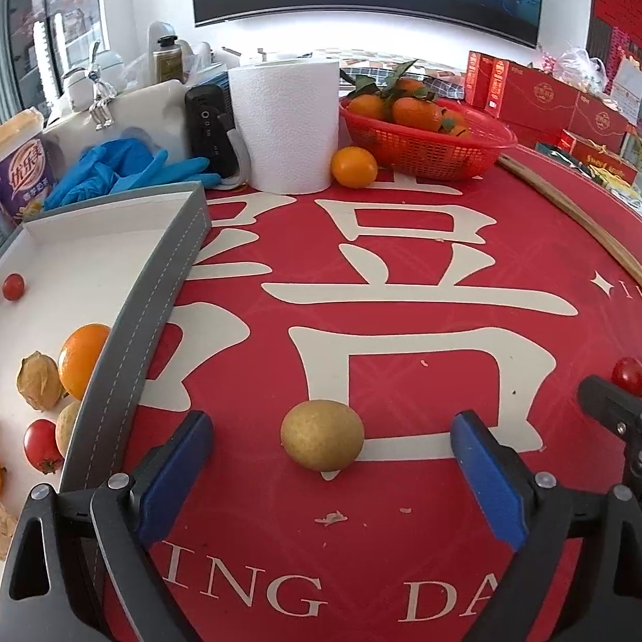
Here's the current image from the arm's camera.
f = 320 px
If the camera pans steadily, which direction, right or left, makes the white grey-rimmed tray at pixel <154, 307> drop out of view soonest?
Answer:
right
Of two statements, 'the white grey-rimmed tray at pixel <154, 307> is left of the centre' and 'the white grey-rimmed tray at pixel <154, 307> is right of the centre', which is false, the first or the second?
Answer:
the second
